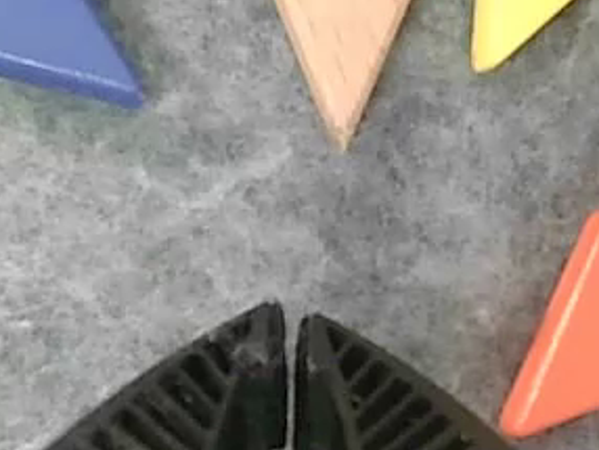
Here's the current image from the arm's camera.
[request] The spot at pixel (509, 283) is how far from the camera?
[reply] The camera is 138 mm from the spot at pixel (509, 283).
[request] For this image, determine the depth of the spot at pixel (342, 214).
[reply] It's roughly 137 mm from the lens.
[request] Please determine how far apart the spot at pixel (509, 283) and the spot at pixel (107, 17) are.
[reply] It comes to 70 mm.
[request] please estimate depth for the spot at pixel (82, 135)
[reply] Around 135 mm.
